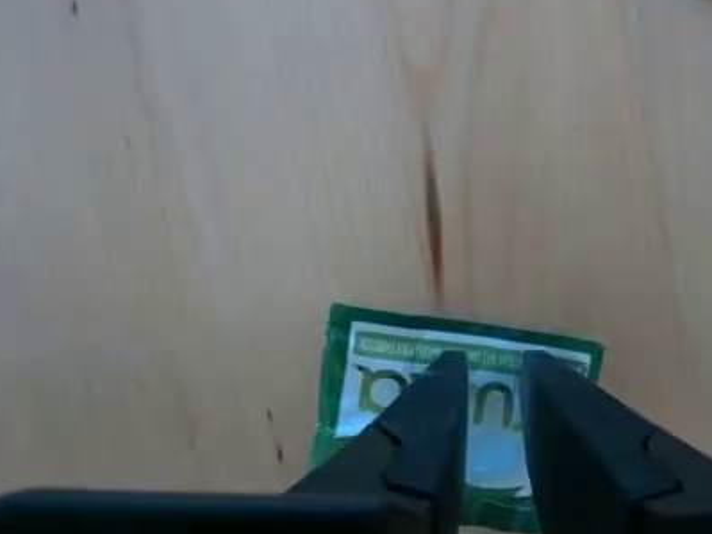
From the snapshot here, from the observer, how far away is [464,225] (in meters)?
0.099

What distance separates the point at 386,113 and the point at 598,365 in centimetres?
5.8

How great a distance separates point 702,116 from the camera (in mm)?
95

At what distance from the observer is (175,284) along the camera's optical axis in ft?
0.355

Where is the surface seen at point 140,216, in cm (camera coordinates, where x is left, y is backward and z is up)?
(3.9, -10.9, 0.9)

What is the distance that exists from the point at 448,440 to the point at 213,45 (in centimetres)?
8.0

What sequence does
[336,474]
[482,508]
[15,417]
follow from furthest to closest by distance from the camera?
[15,417]
[482,508]
[336,474]

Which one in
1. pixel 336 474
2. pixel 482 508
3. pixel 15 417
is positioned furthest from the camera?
pixel 15 417

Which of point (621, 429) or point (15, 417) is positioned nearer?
point (621, 429)

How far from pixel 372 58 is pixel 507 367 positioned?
5.9 centimetres

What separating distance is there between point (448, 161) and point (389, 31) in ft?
0.086

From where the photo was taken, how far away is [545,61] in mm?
100

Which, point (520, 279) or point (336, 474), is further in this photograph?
point (520, 279)

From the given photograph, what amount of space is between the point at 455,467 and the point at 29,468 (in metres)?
0.082

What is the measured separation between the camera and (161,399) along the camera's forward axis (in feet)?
0.358

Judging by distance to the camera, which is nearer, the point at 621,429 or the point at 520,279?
the point at 621,429

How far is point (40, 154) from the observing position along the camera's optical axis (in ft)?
0.365

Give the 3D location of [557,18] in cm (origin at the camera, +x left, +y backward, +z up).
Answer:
(-3.6, -10.0, 4.4)

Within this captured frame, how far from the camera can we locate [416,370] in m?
0.098

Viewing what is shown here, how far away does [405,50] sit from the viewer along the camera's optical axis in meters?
0.103

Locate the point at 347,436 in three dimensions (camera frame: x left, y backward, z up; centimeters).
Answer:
(0.1, -9.9, -2.9)

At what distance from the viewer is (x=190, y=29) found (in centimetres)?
10.8
